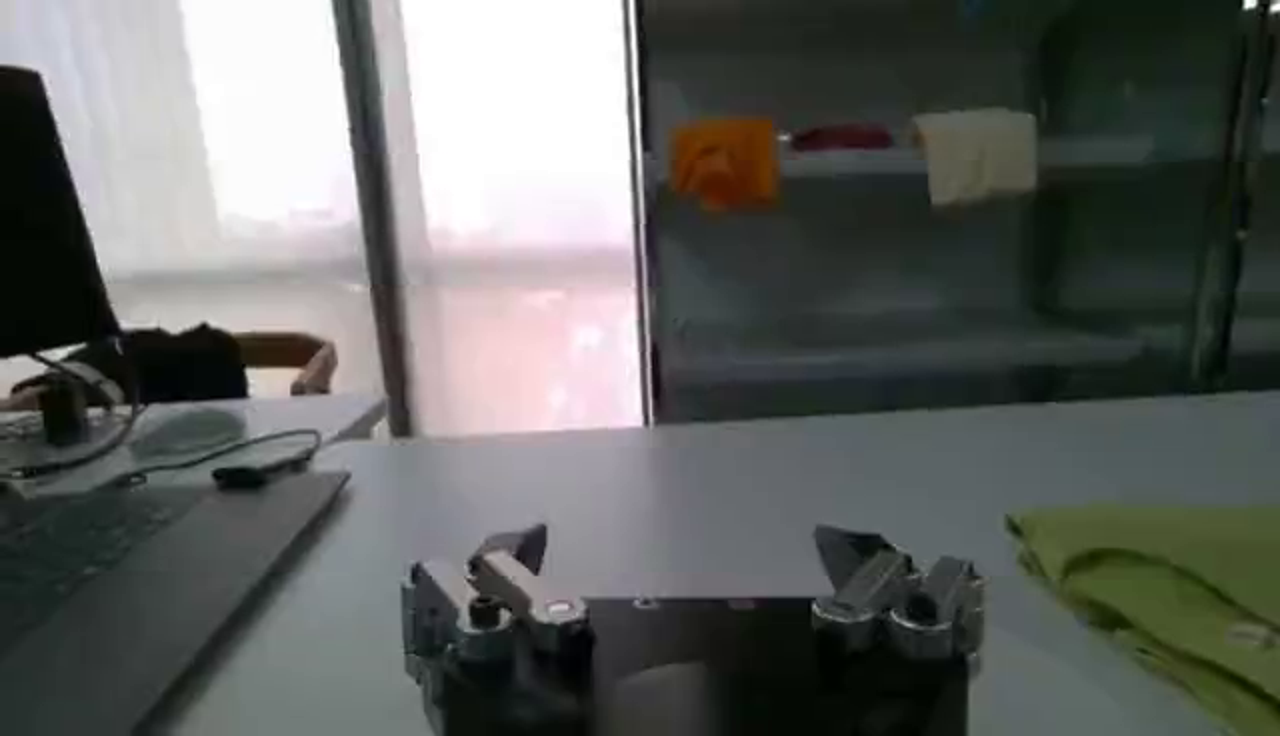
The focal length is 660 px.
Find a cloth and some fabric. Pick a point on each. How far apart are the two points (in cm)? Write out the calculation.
Cloth: pixel (981, 145), depth ≈ 113.1 cm
Fabric: pixel (723, 149), depth ≈ 110.7 cm
Offset in the image plane ≈ 44.9 cm
Depth offset = 113.1 - 110.7 = 2.4 cm
Straight-line distance = sqrt(offset in the image plane^2 + depth offset^2) = sqrt(44.9^2 + 2.4^2) = 45.0 cm
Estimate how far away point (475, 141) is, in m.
1.664
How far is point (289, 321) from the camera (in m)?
1.790
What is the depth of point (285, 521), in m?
0.457
